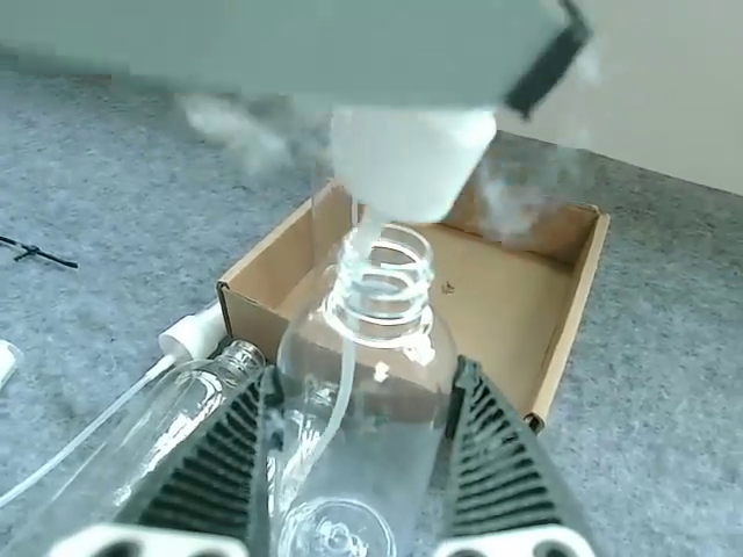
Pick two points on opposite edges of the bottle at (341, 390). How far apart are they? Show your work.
Physical size ≈ 3.8 cm
Opposite edges: (283, 387), (448, 397)
Apparent size = √((448 - 283)² + (397 - 387)²) = 165 px
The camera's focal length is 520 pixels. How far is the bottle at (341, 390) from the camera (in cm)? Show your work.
Distance = focal length · physical size / apparent size = 520 · 3.8 / 165 = 12.0 cm
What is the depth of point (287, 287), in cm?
29.0
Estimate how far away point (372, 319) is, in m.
0.108
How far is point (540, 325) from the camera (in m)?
0.286
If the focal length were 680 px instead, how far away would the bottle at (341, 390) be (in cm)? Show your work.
Distance = focal length · physical size / apparent size = 680 · 3.8 / 165 = 15.7 cm
